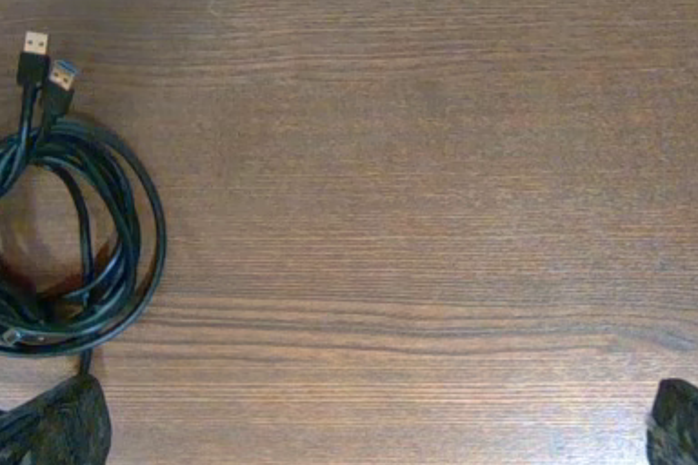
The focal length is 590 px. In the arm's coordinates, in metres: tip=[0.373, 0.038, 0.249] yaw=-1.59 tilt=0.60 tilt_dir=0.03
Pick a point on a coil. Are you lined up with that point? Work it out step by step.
Coil: pixel (57, 237)
Where the gripper would land if it went straight down: (396, 323)
Error right in the image ≈ -0.212 m
Error up in the image ≈ 0.050 m
Image right, in the arm's axes = (cos(yaw), sin(yaw)) = (cos(-1.59), sin(-1.59)) = (-0.019, -1.000)
Image up, in the arm's axes = (-sin(yaw), cos(yaw)) = (1.000, -0.019)
Move = error right × image right + error up × image up = -0.212 × (-0.019, -1.000) + 0.050 × (1.000, -0.019) = (0.054, 0.211) m
Goal = tip + move = (0.373, 0.038) + (0.054, 0.211) = (0.427, 0.249) m
Distance to move = √(0.054² + 0.211²) = 0.218 m
Lined up (within 0.02 m)? 0.218 ≥ 0.02, so no
